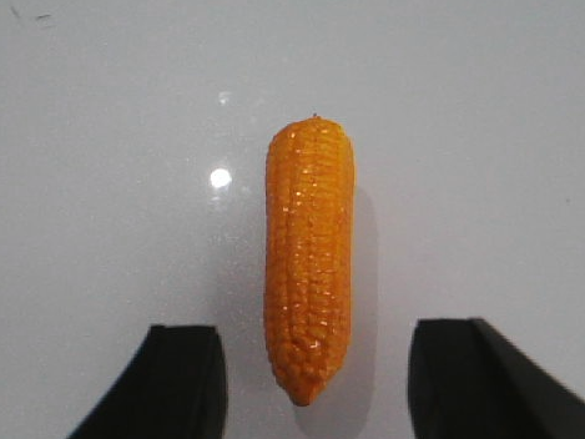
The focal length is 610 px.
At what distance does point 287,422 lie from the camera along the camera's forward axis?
283 millimetres

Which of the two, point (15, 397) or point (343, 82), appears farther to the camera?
point (343, 82)

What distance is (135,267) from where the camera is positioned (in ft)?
1.058

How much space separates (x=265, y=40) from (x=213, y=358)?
0.311 meters

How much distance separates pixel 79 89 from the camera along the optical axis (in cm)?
37.8

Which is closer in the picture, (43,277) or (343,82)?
(43,277)

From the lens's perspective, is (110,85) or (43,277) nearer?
(43,277)

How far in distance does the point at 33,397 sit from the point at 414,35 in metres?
0.288

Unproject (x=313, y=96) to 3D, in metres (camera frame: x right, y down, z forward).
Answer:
(0.013, -0.072, 0.360)

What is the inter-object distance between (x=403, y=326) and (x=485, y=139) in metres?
0.116

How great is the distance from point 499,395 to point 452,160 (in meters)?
0.253

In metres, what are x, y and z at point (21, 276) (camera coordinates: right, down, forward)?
(-0.141, 0.029, 0.325)

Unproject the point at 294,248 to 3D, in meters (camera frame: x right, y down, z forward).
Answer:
(0.001, 0.013, 0.271)

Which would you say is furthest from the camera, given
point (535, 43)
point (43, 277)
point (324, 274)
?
point (535, 43)

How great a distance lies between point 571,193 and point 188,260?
201mm

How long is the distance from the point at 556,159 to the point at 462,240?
7.1 centimetres

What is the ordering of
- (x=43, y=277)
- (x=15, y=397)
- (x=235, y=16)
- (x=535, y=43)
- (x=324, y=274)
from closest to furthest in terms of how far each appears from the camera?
(x=324, y=274), (x=15, y=397), (x=43, y=277), (x=535, y=43), (x=235, y=16)

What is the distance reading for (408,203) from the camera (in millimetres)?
324

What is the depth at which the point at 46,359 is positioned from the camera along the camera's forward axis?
305 millimetres

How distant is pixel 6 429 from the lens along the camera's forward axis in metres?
0.293

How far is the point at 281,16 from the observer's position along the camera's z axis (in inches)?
15.32

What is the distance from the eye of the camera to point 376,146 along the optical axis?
34.1 centimetres

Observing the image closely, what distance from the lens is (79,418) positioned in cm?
29.2
